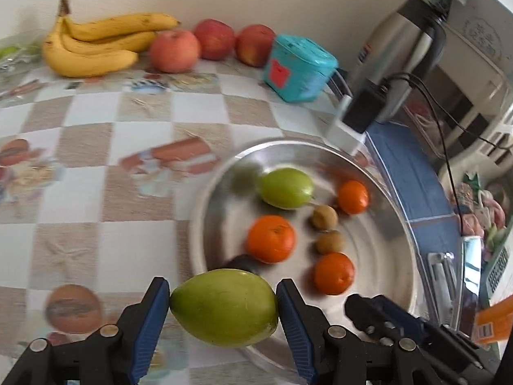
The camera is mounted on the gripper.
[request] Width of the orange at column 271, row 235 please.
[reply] My estimate is 3.9 centimetres.
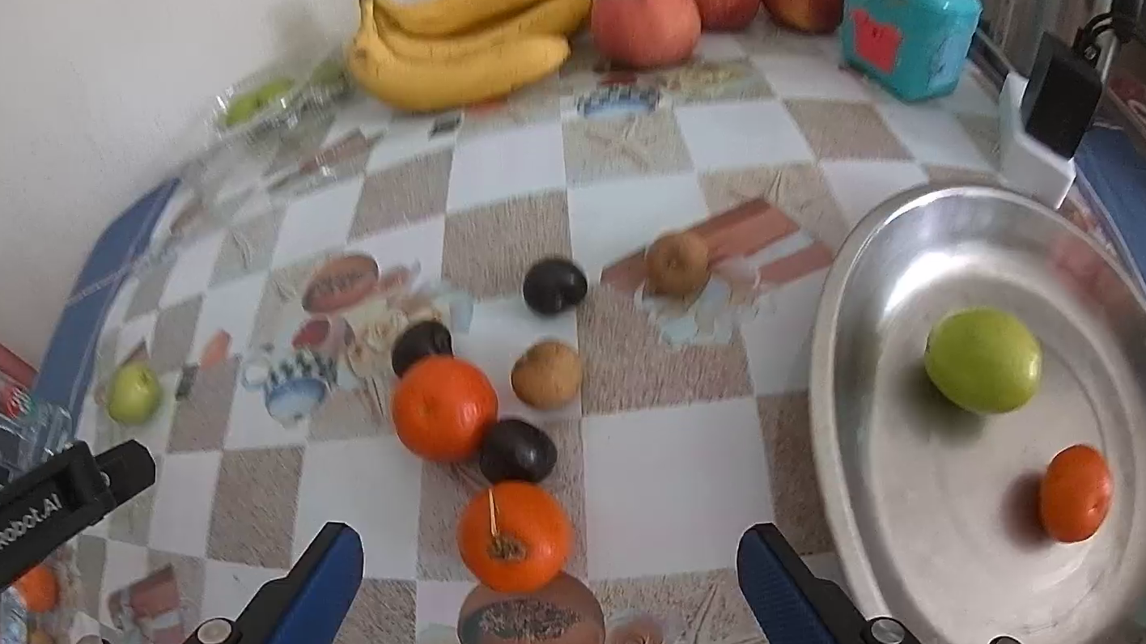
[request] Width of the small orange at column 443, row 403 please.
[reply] My estimate is 3.6 centimetres.
